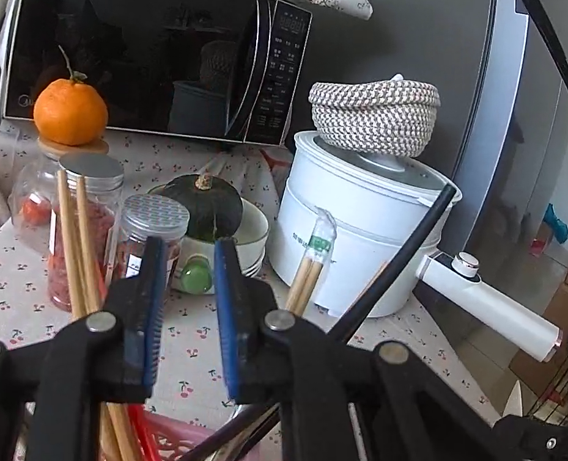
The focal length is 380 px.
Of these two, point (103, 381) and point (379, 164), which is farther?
point (379, 164)

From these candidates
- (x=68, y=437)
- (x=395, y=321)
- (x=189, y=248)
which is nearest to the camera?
(x=68, y=437)

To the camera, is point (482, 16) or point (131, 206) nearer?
point (131, 206)

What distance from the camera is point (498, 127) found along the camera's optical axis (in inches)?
19.96

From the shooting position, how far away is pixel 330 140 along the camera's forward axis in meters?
0.455

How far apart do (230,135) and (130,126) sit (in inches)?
6.34

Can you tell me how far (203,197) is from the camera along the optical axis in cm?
40.4

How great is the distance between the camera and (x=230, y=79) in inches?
20.82

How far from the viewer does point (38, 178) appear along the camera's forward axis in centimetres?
34.0

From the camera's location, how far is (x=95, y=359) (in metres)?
0.069

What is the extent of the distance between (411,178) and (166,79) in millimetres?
357

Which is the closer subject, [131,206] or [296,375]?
[296,375]

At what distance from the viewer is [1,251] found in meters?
0.329

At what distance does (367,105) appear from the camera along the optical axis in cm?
41.1

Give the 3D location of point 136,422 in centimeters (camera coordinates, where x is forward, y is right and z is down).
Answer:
(14.8, -6.0, 9.2)

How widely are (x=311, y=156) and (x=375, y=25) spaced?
1.413 ft

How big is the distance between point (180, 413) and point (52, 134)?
29.6cm

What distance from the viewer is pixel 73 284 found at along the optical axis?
13.3 centimetres

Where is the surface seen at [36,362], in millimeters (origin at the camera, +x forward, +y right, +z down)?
(67, -51, 32)

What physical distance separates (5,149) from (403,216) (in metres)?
0.508

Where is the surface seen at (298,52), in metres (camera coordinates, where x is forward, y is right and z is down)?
(0.570, 0.034, -0.287)

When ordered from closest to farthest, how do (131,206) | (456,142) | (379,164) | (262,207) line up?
(131,206) < (379,164) < (456,142) < (262,207)

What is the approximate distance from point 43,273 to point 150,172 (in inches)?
10.43
